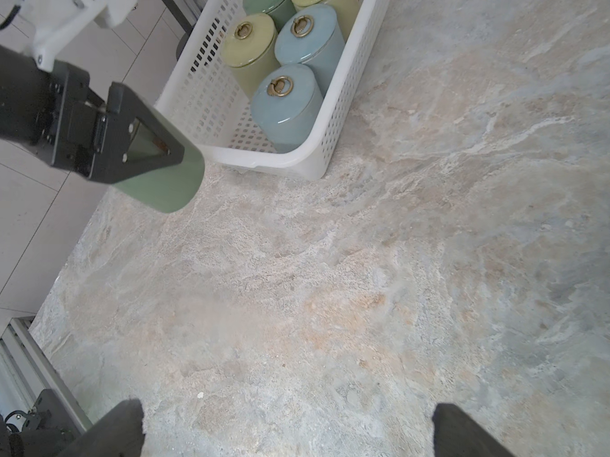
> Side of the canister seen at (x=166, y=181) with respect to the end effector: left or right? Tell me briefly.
Confirmed: left.
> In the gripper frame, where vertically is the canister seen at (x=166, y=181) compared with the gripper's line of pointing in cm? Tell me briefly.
0.2 centimetres up in the tool frame.
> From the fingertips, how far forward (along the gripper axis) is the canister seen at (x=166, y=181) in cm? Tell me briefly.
Approximately 22.9 centimetres.
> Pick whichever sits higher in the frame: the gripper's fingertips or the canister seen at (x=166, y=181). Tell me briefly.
The canister seen at (x=166, y=181) is higher in the frame.
